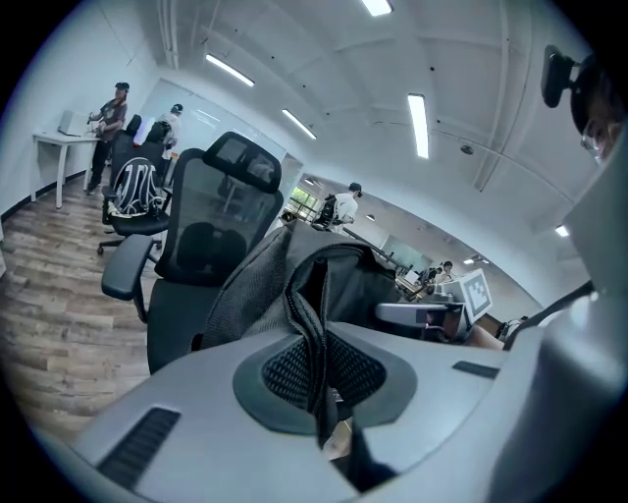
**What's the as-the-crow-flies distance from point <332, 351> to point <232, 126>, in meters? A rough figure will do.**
Straight line: 5.1 metres.

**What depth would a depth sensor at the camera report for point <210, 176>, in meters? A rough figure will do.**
Depth: 0.5 metres.

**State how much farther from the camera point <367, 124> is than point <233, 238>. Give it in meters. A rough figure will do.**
Something like 2.2 metres.

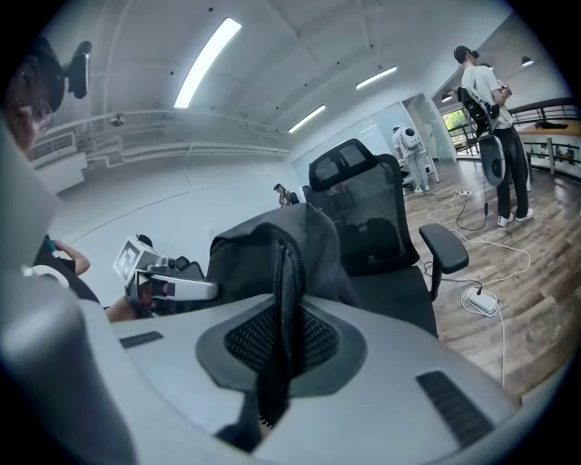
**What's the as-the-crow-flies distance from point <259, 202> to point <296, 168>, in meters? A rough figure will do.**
Straight line: 2.4 metres.

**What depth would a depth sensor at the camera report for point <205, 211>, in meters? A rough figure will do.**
Depth: 2.3 metres.

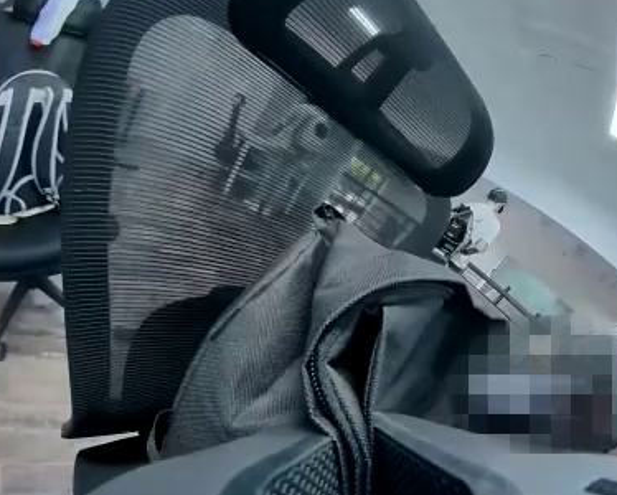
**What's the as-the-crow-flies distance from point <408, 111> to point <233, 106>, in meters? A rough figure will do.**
Straight line: 0.2 metres.

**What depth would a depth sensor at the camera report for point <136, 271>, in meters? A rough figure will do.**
Depth: 0.2 metres.

